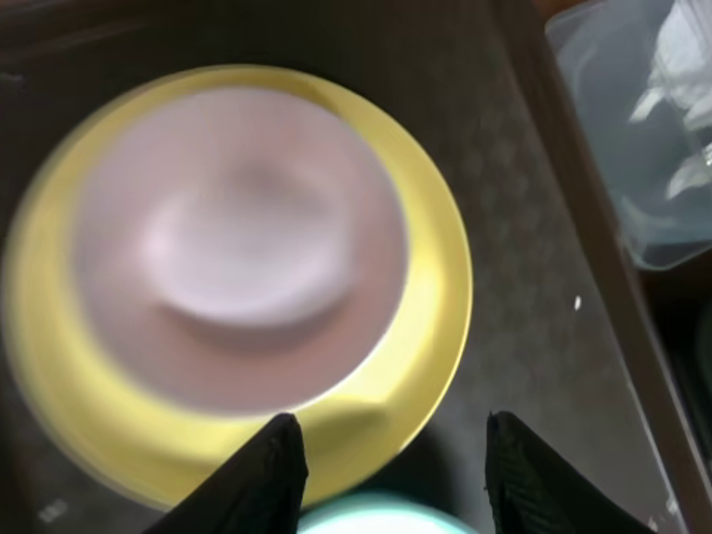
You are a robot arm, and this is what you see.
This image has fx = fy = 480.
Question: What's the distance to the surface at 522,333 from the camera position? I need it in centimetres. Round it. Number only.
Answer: 23

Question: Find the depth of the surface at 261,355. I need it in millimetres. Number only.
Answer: 213

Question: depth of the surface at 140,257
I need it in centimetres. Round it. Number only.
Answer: 22

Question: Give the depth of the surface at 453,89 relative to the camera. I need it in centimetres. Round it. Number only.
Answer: 24

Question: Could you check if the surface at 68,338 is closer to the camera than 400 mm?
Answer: Yep.

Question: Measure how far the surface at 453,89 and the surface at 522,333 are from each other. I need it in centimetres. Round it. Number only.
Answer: 13

